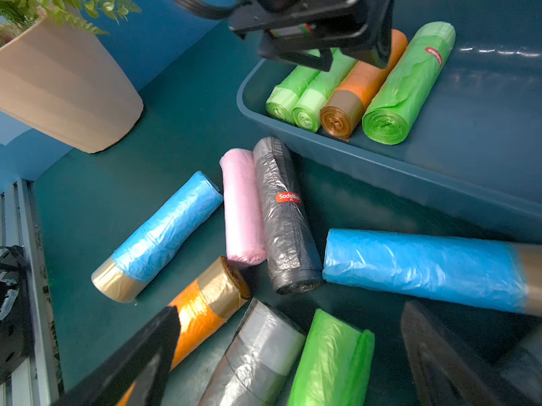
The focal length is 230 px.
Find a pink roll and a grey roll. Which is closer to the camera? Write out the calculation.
Pink roll: at (242, 207), depth ≈ 24.2 cm
Grey roll: at (258, 355), depth ≈ 16.3 cm
Comparison: 16.3 < 24.2
Closer: grey roll
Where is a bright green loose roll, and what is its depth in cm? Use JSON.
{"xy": [328, 362], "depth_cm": 15.1}
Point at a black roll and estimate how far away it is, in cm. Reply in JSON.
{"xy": [285, 217], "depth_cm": 21.0}
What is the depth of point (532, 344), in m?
0.13
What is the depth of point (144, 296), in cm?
26.7
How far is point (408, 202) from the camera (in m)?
0.23
